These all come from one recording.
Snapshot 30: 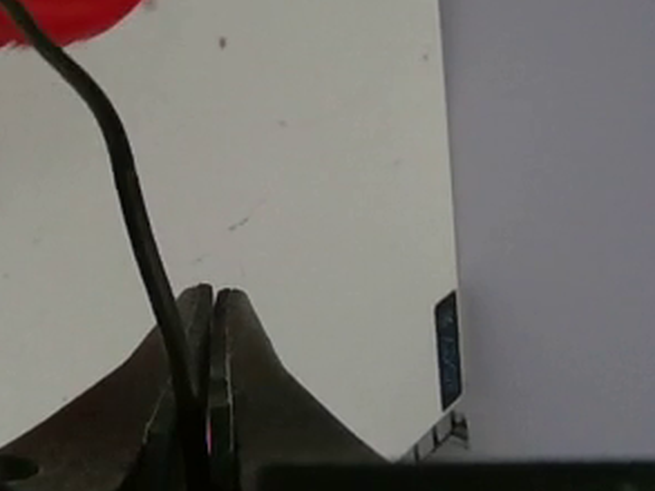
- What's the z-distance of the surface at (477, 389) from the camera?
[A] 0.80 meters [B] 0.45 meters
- [A] 0.80 meters
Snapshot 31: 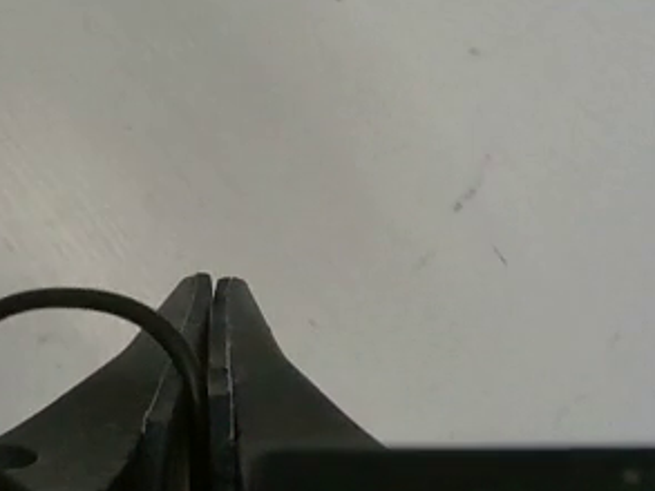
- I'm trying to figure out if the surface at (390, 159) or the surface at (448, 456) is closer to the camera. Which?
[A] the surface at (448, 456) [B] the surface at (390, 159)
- [A] the surface at (448, 456)
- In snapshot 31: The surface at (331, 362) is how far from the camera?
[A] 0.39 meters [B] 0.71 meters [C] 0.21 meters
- [A] 0.39 meters
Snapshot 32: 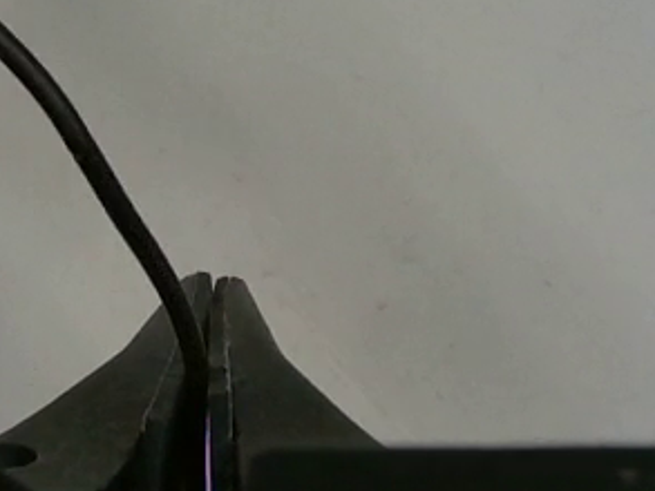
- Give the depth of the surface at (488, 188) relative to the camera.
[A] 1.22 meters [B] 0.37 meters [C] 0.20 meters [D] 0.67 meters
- [B] 0.37 meters
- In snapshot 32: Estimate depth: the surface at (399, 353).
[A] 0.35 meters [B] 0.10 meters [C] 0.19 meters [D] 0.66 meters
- [A] 0.35 meters
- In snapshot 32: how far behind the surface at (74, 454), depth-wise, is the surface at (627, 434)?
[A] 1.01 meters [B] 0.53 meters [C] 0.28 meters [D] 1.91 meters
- [C] 0.28 meters
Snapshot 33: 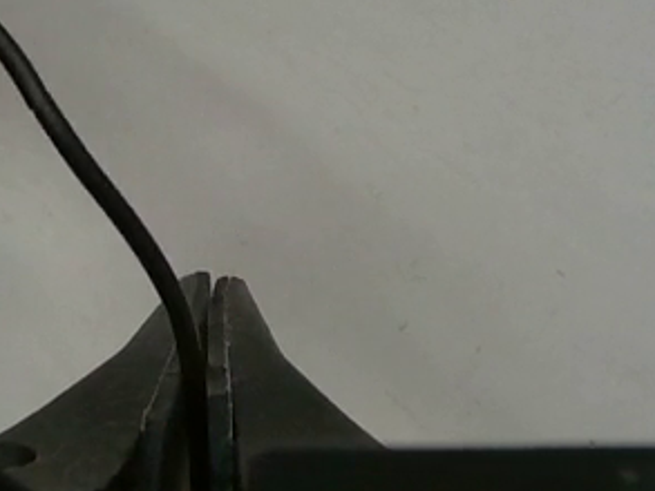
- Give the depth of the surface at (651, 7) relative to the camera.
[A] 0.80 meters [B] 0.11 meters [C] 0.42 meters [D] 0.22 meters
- [C] 0.42 meters
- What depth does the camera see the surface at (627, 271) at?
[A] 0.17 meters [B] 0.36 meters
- [B] 0.36 meters
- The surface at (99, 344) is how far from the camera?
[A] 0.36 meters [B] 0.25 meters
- [A] 0.36 meters
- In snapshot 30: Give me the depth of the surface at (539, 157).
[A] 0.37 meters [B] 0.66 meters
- [B] 0.66 meters
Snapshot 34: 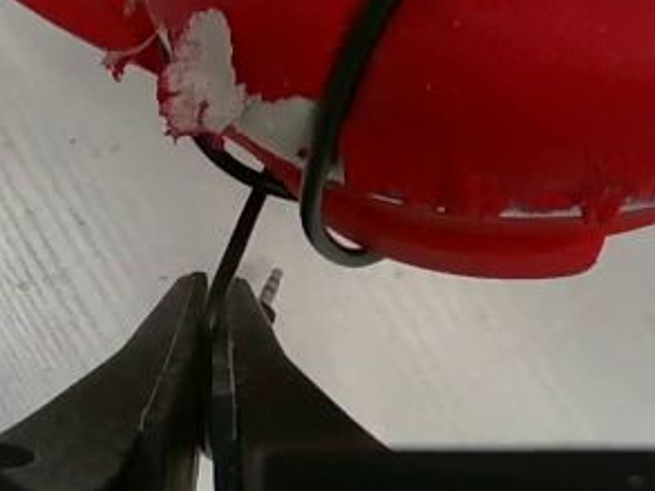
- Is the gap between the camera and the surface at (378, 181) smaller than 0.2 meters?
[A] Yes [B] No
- [A] Yes
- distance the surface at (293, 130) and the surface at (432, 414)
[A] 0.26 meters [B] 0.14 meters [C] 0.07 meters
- [B] 0.14 meters
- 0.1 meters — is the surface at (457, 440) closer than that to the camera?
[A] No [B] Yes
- [A] No
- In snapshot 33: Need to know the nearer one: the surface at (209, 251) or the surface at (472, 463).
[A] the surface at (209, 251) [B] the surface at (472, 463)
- [B] the surface at (472, 463)
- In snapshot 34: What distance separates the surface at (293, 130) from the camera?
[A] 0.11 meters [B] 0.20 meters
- [A] 0.11 meters
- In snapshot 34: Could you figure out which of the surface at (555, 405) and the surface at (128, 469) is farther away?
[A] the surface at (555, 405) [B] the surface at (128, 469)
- [A] the surface at (555, 405)
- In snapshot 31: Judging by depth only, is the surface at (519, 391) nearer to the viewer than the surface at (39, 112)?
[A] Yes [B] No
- [B] No
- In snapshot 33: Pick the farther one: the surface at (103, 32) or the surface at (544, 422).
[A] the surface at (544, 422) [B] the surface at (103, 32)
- [B] the surface at (103, 32)
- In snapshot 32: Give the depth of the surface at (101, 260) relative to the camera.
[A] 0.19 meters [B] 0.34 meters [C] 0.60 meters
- [B] 0.34 meters
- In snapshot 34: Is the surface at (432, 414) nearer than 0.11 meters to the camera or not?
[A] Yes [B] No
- [B] No
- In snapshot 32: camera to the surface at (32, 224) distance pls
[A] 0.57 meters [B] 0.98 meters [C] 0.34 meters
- [C] 0.34 meters
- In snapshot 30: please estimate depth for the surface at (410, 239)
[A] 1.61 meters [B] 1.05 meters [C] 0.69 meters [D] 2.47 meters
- [C] 0.69 meters
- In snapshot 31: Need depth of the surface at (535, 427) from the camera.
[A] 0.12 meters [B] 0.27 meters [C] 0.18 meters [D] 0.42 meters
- [D] 0.42 meters
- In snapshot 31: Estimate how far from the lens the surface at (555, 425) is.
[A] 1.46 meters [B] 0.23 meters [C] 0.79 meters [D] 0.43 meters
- [D] 0.43 meters
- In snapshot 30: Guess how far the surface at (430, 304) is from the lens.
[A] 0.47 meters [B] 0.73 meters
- [B] 0.73 meters
